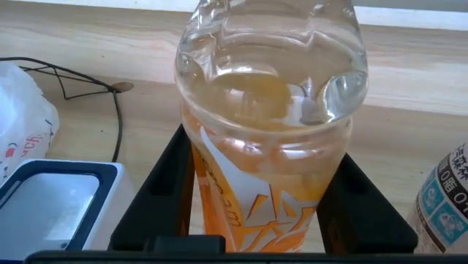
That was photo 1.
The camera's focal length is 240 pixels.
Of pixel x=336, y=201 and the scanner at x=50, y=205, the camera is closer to pixel x=336, y=201.
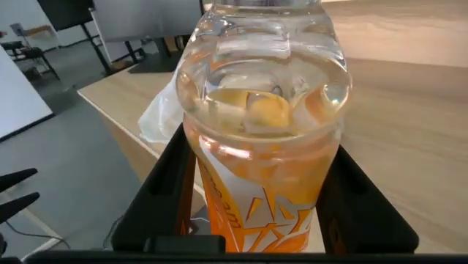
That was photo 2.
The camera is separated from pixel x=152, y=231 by 7 cm.
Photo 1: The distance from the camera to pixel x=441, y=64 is 37 cm.
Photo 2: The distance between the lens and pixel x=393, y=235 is 7 cm.
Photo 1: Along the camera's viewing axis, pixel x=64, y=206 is 18 cm out.
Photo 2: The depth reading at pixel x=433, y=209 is 27 cm.
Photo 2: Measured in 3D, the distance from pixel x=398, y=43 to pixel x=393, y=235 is 60 cm.
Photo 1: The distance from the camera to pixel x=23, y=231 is 17 cm.
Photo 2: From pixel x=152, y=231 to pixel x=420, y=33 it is 62 cm.
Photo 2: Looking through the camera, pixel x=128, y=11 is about 95 cm away.
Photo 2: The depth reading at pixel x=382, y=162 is 34 cm.
